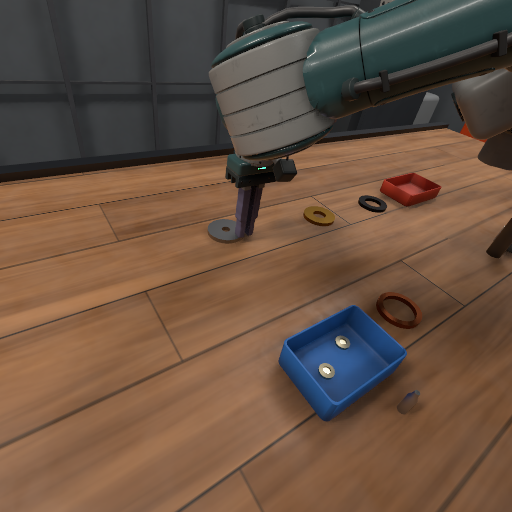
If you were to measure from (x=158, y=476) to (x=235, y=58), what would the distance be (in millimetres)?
345

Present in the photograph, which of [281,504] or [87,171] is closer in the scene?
[281,504]

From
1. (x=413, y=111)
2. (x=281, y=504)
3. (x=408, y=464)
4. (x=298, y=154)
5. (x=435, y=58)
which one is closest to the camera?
(x=435, y=58)

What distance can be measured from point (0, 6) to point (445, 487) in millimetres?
2809

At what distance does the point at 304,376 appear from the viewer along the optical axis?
348 millimetres

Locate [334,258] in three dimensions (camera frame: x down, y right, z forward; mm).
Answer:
(5, 144, 578)

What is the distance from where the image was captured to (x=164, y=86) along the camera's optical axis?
2572 millimetres

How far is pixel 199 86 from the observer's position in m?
2.729

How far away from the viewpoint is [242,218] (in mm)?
544

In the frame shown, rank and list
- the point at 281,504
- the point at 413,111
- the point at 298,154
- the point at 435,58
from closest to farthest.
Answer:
1. the point at 435,58
2. the point at 281,504
3. the point at 298,154
4. the point at 413,111

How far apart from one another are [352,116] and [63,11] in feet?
8.670

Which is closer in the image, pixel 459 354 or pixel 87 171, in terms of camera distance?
pixel 459 354

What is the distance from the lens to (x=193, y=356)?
385mm

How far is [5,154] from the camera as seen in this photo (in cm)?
224.8

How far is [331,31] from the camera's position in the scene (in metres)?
0.194

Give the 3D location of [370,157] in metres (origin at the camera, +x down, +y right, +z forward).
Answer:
(-0.321, 0.373, 1.025)

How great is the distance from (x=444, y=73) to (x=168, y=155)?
0.693 metres

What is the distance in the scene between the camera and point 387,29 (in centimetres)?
18.2

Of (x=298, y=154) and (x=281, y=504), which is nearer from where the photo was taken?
(x=281, y=504)

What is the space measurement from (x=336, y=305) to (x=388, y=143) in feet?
3.020

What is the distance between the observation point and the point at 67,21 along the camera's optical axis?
2.020 meters

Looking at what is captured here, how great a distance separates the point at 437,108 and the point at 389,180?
4.727 meters

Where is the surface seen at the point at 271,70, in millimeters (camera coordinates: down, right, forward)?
(-115, 10, 195)
